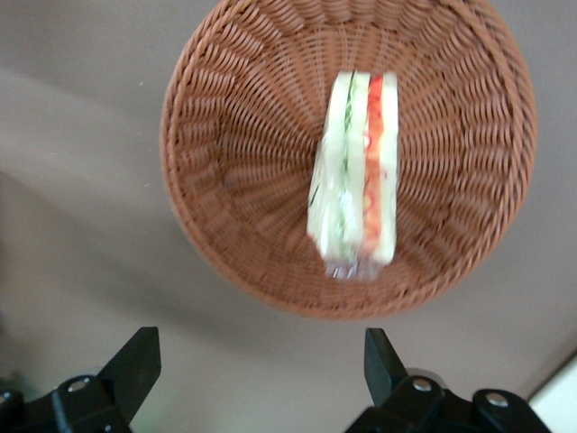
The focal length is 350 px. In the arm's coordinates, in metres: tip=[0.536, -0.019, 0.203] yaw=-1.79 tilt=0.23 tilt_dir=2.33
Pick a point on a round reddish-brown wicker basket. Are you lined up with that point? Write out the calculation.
Round reddish-brown wicker basket: at (257, 69)
Spot straight below the gripper: (302, 207)
Offset right in the image ≈ -0.039 m
Offset up in the image ≈ 0.124 m
Image right, in the arm's axes = (cos(yaw), sin(yaw)) = (cos(-1.79), sin(-1.79)) = (-0.217, -0.976)
Image up, in the arm's axes = (-sin(yaw), cos(yaw)) = (0.976, -0.217)
Move = offset right * image right + offset up * image up = -0.039 * (-0.217, -0.976) + 0.124 * (0.976, -0.217) = (0.129, 0.011) m
Goal = tip + move = (0.536, -0.019) + (0.129, 0.011) = (0.665, -0.008) m
Length of the move = sqrt(0.129^2 + 0.011^2) = 0.129 m
Lined up (within 0.02 m)? 0.129 >= 0.02, so no
